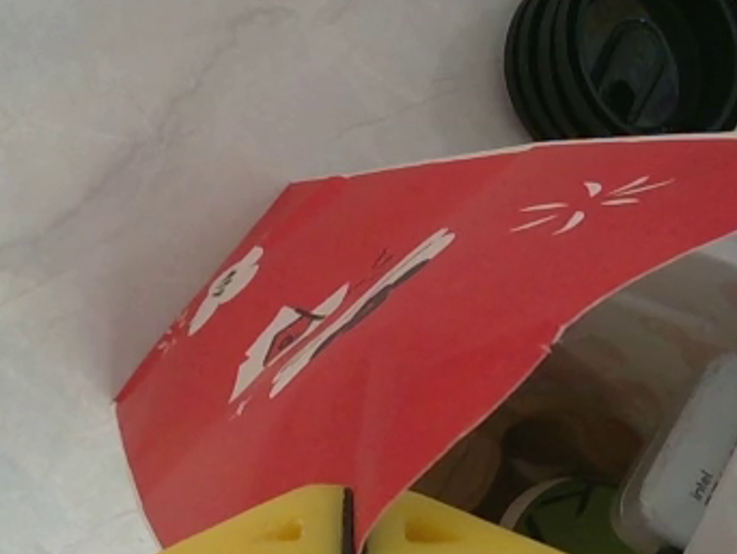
Q: Camera-to-point <160, 341> range, in inches?
A: around 12.3 inches
Q: Length of the straight line joining point <167, 320> and point <669, 82>, in inches?
A: around 8.9 inches
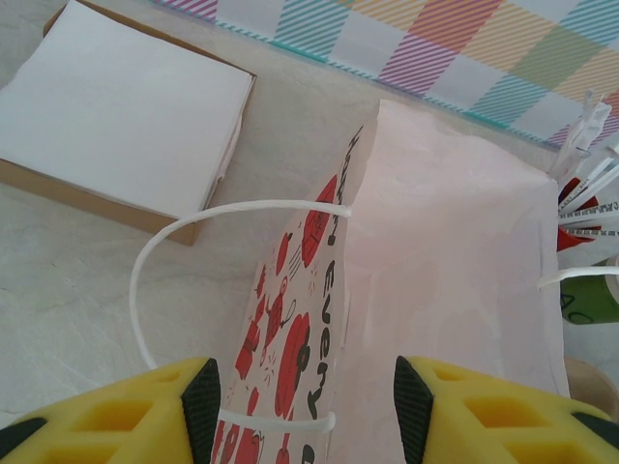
Q: Camera-to-point <322, 431> range, in inches?
A: around 5.0 inches
Q: Length of the straight line joining point <322, 431> and point <278, 309>, in inches?
A: around 5.2 inches
